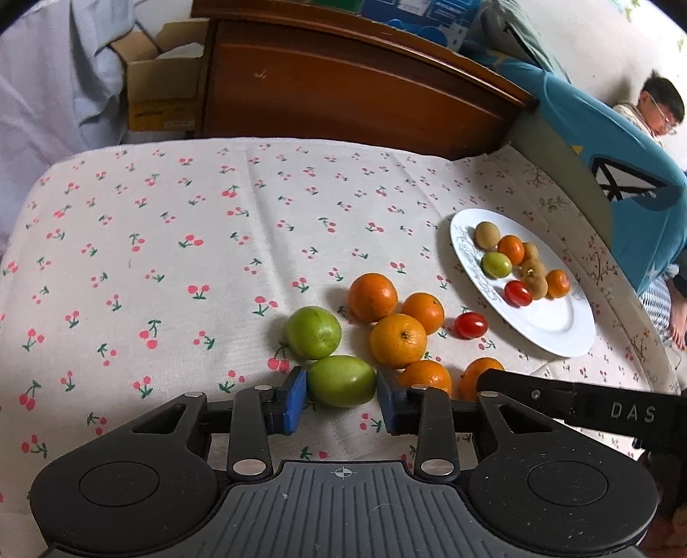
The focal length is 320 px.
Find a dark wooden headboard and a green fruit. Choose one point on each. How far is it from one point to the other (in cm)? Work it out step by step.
Dark wooden headboard: at (344, 86), depth ≈ 33.4 cm
Green fruit: at (341, 380), depth ≈ 14.2 cm
Offset across the image ≈ 29.7 cm
Depth offset = 33.4 - 14.2 = 19.2 cm
Total distance = √(offset across the image² + depth offset²) = √(29.7² + 19.2²) = 35.4 cm
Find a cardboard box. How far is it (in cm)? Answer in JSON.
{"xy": [159, 94], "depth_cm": 36.5}
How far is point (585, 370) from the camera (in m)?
0.25
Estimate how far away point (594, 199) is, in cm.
30.1
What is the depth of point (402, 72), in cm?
32.8
